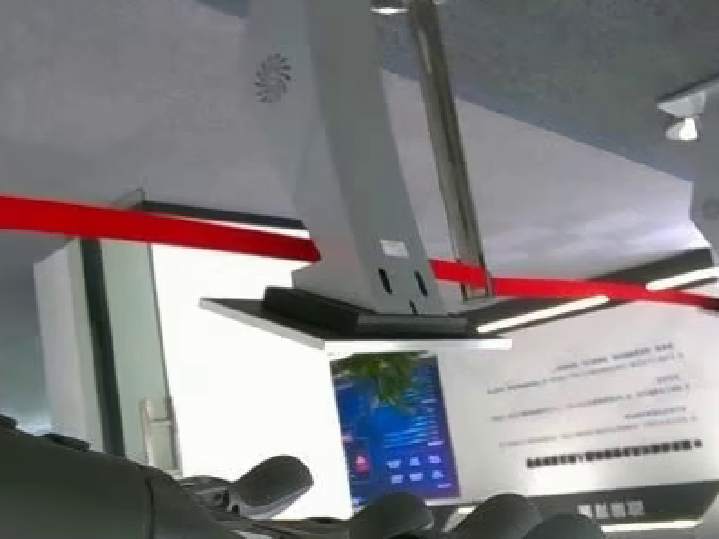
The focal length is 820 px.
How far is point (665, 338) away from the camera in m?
8.404

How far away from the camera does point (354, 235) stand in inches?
54.20

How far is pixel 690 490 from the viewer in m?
8.132

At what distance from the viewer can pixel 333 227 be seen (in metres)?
1.395

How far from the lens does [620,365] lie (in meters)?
8.714

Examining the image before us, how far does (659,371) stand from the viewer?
8.419m

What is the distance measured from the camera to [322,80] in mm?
1448
